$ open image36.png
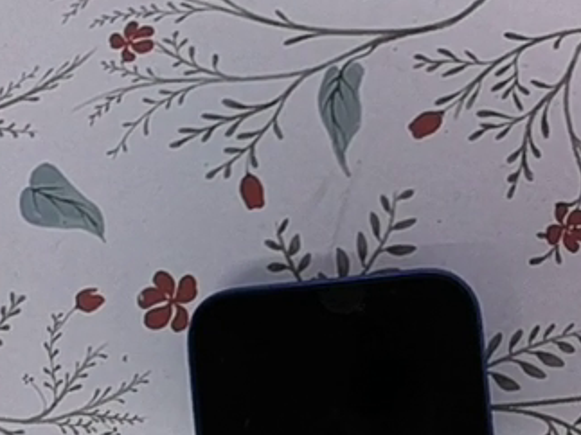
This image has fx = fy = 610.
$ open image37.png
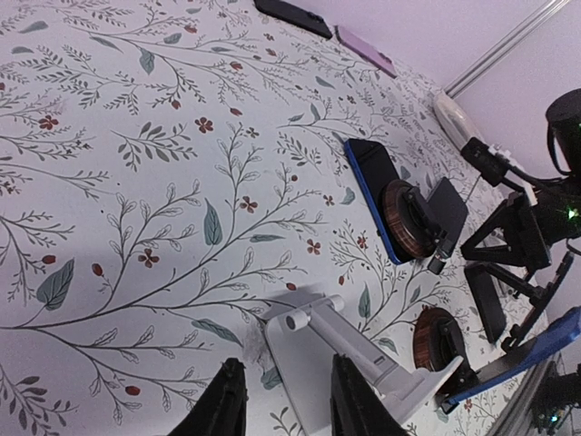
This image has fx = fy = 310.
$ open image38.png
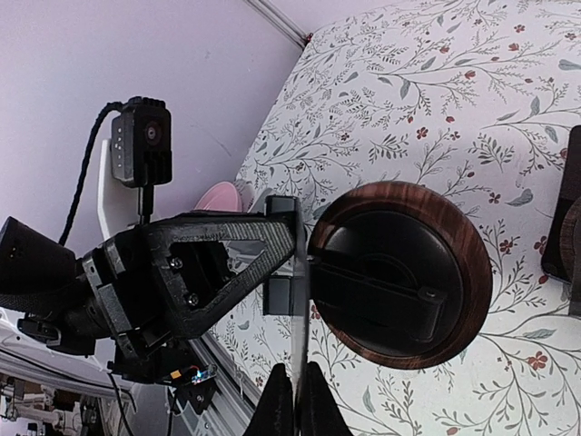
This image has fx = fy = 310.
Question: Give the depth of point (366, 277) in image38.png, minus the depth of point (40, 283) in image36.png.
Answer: -4.0 centimeters

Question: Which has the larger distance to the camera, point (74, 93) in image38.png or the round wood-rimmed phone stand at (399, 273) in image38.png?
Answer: point (74, 93) in image38.png

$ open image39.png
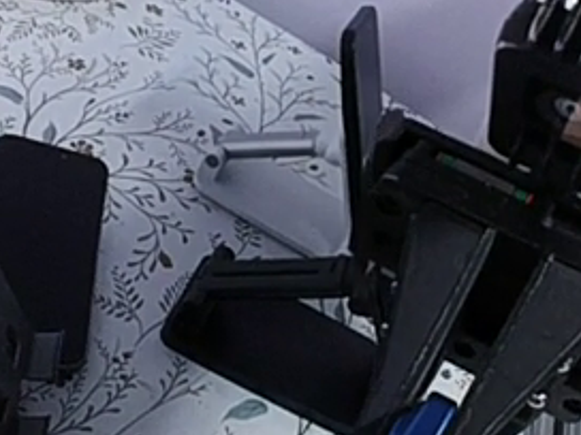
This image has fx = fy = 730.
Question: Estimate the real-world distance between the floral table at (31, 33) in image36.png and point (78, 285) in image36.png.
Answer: 8.8 centimeters

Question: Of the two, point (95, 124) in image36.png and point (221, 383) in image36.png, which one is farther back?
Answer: point (95, 124) in image36.png

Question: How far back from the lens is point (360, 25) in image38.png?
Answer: 54.6 centimeters

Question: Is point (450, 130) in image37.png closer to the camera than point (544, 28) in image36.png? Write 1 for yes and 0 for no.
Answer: 0

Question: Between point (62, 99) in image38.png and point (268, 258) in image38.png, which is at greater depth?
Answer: point (62, 99) in image38.png

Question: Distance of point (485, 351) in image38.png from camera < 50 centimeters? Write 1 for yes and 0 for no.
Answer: 1

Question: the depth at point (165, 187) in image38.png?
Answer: 63.0 centimeters

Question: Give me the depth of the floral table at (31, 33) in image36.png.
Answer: 18.7 centimeters

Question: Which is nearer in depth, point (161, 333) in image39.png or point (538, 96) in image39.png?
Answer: point (538, 96) in image39.png

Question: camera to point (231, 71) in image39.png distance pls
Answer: 58.0 centimeters

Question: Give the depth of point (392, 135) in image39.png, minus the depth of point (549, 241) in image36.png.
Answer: 5.6 centimeters

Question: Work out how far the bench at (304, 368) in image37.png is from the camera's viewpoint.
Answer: 19.0 centimeters

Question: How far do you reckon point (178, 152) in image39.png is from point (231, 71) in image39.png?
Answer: 13.2 centimeters

